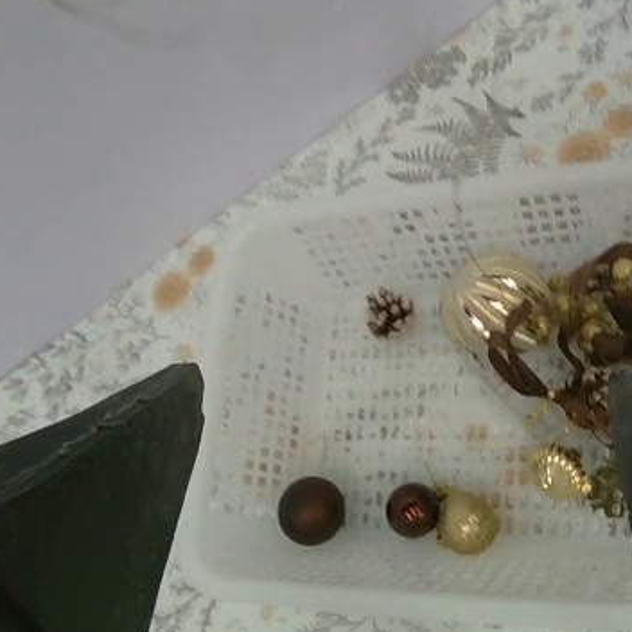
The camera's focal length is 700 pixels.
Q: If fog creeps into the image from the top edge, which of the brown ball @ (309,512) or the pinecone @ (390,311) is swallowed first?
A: the pinecone
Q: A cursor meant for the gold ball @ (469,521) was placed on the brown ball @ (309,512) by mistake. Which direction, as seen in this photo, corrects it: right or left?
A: right
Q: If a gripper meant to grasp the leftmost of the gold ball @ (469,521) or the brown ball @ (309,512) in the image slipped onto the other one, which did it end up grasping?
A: the gold ball
